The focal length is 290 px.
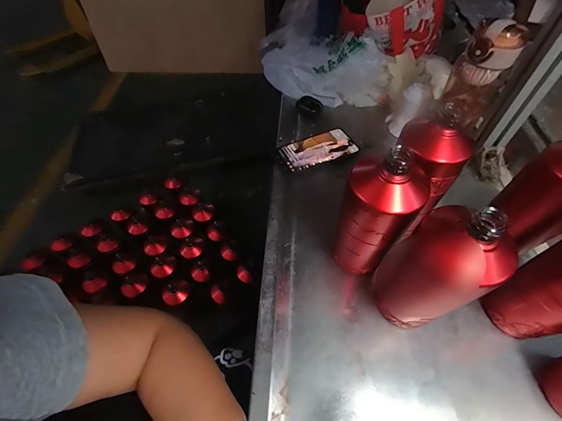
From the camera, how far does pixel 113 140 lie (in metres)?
1.61

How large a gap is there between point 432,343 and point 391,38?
618 millimetres

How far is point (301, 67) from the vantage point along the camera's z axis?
29.71 inches

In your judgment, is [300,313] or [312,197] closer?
[300,313]

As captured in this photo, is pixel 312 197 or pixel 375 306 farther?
pixel 312 197

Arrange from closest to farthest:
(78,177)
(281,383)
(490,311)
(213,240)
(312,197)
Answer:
(281,383)
(490,311)
(312,197)
(213,240)
(78,177)

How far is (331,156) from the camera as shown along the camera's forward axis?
55.7 centimetres

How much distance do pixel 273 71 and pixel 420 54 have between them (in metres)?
0.36

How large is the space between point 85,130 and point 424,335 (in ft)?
6.05

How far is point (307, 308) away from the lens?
40.5 centimetres

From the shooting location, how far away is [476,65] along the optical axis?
0.41m

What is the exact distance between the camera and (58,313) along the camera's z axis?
0.22 meters

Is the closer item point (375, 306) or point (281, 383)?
point (281, 383)

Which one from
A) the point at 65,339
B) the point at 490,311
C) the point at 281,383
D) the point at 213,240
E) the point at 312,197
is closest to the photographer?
the point at 65,339

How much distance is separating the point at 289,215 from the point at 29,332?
0.36m

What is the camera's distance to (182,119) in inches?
75.05

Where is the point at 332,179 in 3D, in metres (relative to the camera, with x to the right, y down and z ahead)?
(0.094, -0.058, 0.528)

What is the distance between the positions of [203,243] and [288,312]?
2.178 ft

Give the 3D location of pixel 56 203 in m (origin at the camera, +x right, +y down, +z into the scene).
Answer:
(-1.099, -0.035, 1.403)

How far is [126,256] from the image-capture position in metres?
0.95

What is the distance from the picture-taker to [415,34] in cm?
63.3

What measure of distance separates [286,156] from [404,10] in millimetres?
389

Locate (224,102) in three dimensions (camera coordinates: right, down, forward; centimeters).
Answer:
(-37.8, -72.5, 192.2)
